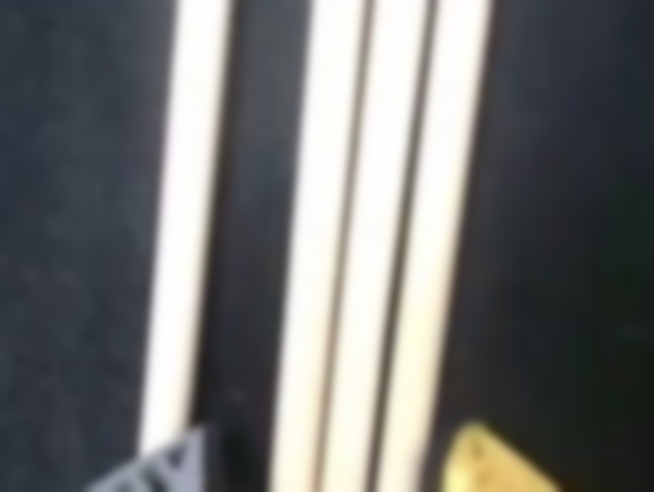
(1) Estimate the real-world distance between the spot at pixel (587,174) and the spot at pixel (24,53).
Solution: Straight line: 84 millimetres.
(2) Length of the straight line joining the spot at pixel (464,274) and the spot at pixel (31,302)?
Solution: Best guess: 70 millimetres.
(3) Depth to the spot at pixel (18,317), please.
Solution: I'd estimate 160 millimetres.
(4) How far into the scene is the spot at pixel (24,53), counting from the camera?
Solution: Estimated at 149 millimetres.
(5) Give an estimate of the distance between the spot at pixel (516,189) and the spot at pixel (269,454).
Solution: Straight line: 56 millimetres.
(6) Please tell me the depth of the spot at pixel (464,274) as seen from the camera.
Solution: I'd say 144 millimetres.
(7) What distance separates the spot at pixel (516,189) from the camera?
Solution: Roughly 140 millimetres from the viewpoint.
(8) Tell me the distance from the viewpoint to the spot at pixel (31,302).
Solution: Maybe 159 millimetres.
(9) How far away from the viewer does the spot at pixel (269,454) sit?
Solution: The camera is 156 millimetres from the spot at pixel (269,454).
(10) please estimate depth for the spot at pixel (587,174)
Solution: The spot at pixel (587,174) sits about 139 millimetres away.
